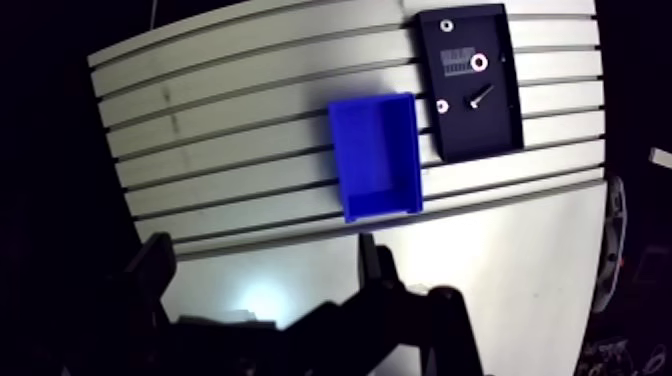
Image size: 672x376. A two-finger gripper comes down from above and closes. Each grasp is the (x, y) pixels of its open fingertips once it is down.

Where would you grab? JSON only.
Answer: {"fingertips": [[390, 140], [427, 134]]}

